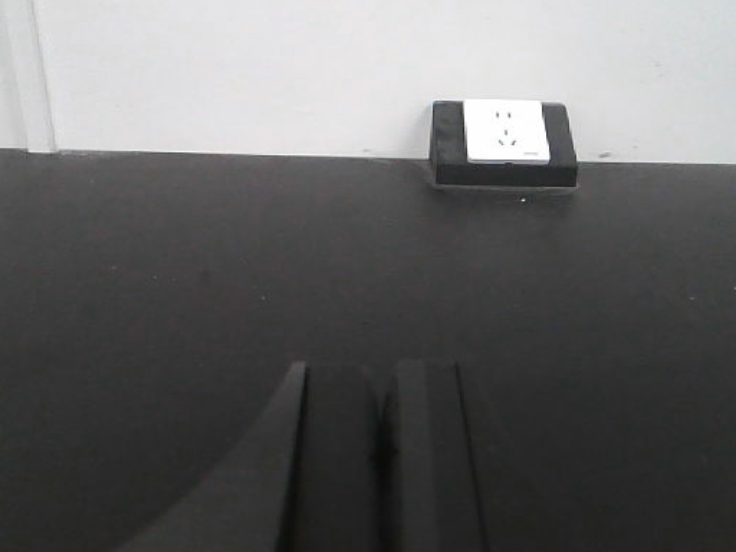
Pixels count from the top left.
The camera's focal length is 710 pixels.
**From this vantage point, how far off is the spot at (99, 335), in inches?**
Its depth is about 18.5 in.

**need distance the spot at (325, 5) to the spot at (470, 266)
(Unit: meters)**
Around 0.347 m.

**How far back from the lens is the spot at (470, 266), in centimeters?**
Depth: 57.5 cm.

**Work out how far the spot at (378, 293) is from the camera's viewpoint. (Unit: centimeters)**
That's 52.9 cm.

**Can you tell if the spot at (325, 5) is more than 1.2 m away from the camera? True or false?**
False.

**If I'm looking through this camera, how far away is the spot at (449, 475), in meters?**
Around 0.090 m.

